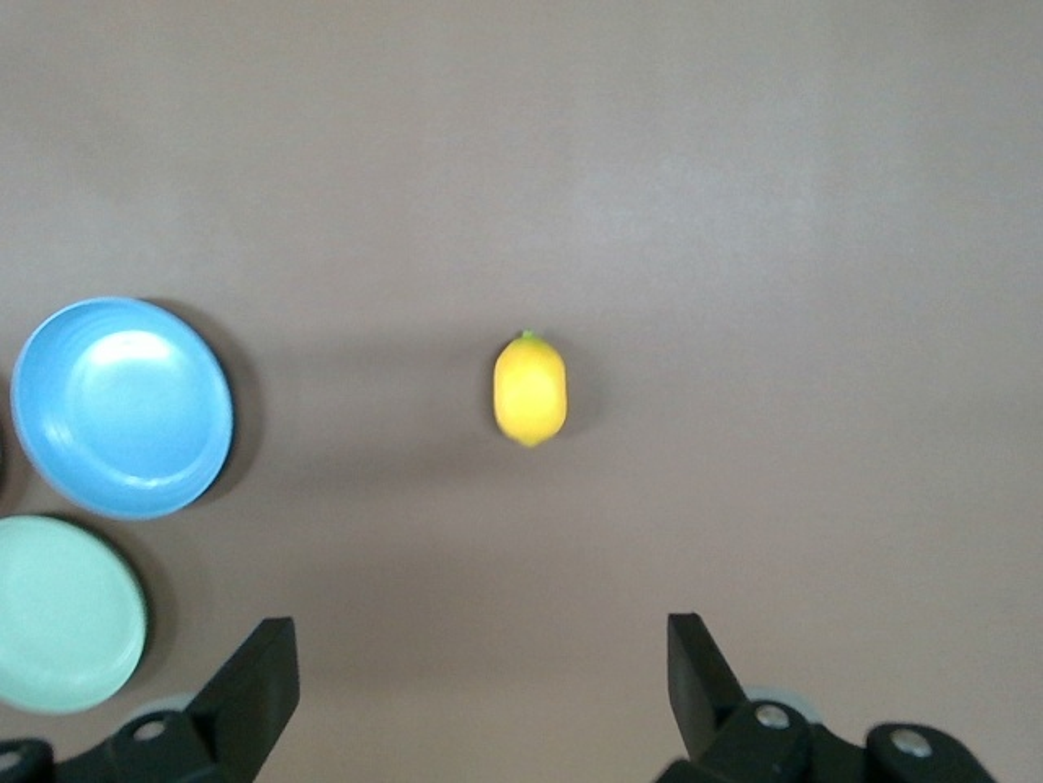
- Is the arm more likely to bump nearby things while moving the yellow lemon than while moving the blue plate @ 121,400?
- no
- Which of the yellow lemon or the blue plate @ 121,400 would leave less free room in a box after being packed?
- the blue plate
- If this photo were flipped left to right, which half would the blue plate @ 121,400 appear in, right or left?
- right
